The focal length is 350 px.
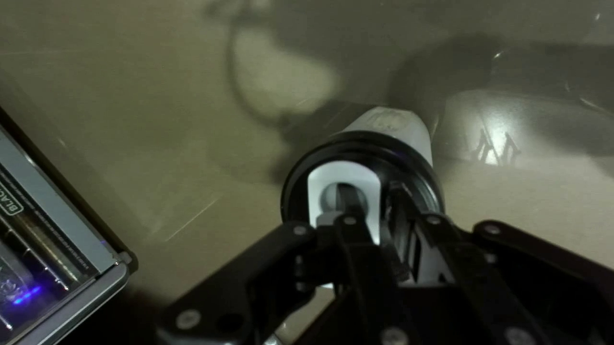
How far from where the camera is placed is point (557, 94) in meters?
0.262

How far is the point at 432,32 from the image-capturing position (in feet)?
0.899

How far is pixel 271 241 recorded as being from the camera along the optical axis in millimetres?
114

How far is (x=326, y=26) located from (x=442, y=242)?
241 millimetres

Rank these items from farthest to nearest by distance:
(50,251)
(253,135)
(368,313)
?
(50,251) → (253,135) → (368,313)

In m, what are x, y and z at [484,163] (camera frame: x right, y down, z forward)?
(0.149, -0.009, 0.299)

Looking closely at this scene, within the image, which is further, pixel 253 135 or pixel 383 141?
pixel 253 135

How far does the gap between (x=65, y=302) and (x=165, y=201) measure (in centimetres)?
16.0

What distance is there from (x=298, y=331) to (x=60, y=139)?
40.5 cm

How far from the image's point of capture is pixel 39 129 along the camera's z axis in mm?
473

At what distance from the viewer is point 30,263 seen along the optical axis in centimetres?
42.3

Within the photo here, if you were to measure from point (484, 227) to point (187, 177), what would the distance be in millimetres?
361

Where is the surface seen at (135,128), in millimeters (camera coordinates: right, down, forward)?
(-206, -54, 416)

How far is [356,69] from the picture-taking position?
0.998 feet

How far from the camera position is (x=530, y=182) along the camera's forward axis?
293 mm

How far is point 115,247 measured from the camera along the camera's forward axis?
507mm

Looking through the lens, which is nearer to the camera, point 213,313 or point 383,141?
point 213,313
